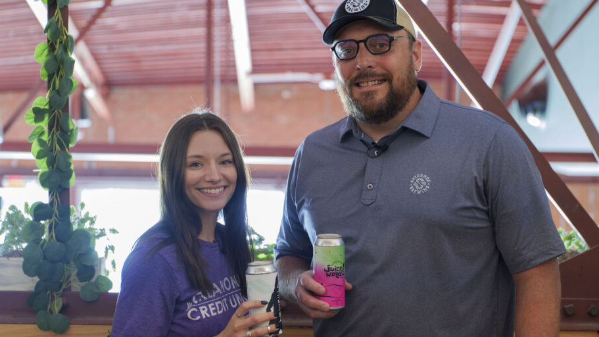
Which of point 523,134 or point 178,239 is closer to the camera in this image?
point 178,239

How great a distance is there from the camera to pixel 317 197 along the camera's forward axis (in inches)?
63.3

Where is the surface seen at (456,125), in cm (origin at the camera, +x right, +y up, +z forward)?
(41, 11, 150)

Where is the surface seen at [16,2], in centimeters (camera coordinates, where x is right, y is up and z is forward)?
(-452, 265, 933)

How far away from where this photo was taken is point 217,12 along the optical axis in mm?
10295

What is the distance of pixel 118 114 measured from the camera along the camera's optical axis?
12.7 m

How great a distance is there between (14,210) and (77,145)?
6804 mm

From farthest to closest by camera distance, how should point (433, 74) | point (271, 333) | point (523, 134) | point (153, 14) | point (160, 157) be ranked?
point (433, 74)
point (153, 14)
point (523, 134)
point (160, 157)
point (271, 333)

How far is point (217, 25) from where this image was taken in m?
10.6

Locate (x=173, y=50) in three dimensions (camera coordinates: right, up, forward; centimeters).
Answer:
(-239, 225, 1109)

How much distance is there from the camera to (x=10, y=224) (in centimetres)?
202

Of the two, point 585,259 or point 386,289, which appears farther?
point 585,259

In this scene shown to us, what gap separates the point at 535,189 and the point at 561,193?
0.67 metres

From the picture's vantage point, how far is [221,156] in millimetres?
1627

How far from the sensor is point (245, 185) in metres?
1.72

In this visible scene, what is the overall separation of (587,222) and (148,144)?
7292mm

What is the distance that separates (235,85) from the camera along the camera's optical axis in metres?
12.6

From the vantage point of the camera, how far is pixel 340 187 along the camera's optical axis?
1.57 metres

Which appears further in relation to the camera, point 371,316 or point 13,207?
point 13,207

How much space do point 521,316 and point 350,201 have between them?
498 millimetres

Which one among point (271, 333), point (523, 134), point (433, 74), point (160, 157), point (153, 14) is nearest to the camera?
point (271, 333)

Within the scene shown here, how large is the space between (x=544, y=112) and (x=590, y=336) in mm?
7201

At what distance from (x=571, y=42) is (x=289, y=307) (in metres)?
8.16
